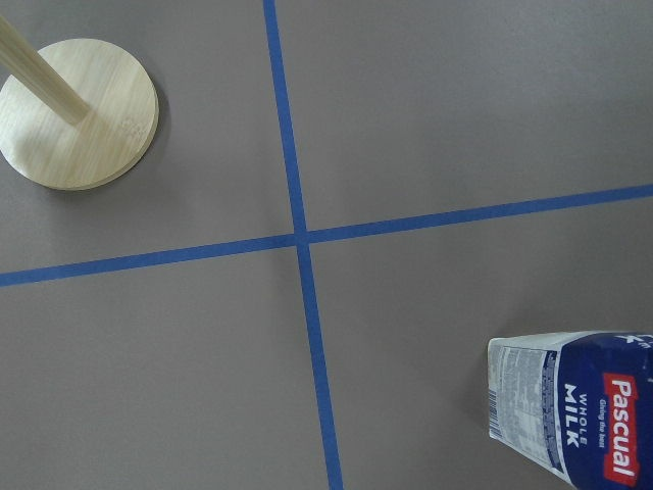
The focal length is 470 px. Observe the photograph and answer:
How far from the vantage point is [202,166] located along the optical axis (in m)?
0.38

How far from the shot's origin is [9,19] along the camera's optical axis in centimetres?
40.3

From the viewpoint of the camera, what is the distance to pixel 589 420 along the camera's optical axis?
22.7cm

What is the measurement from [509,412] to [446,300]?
3.64 inches

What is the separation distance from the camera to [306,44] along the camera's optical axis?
40.2 centimetres

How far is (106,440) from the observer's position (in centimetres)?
34.3

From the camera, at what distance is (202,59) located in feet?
1.31

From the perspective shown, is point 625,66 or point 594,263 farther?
point 625,66

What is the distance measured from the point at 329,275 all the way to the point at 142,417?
172 millimetres

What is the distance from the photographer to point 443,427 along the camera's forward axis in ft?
1.14

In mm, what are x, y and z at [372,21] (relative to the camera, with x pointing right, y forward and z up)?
(39, 407, 194)

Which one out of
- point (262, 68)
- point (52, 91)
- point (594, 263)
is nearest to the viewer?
point (52, 91)

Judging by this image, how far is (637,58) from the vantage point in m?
0.41

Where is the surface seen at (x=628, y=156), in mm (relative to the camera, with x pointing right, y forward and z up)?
(247, 389, 75)

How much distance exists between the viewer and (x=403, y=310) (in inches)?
14.29

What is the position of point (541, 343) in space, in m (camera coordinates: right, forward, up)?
(0.128, 0.284, -0.057)

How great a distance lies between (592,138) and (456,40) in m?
0.14

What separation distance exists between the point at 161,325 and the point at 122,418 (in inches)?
2.80

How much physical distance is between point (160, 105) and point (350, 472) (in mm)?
322

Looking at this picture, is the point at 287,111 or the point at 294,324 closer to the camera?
the point at 294,324

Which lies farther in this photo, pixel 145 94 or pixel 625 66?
pixel 625 66

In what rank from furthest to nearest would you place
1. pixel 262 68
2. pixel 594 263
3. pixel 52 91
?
pixel 262 68
pixel 594 263
pixel 52 91

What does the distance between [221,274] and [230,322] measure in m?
0.04
